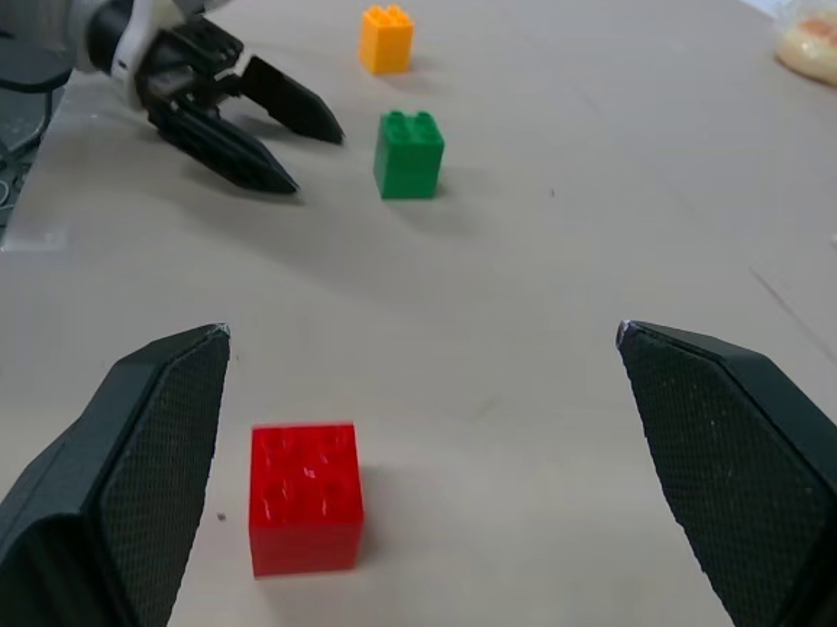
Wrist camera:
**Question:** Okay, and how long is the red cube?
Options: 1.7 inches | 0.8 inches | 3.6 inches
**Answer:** 1.7 inches

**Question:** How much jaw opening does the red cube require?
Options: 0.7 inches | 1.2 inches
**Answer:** 1.2 inches

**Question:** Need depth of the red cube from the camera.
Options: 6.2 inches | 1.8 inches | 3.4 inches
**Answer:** 6.2 inches

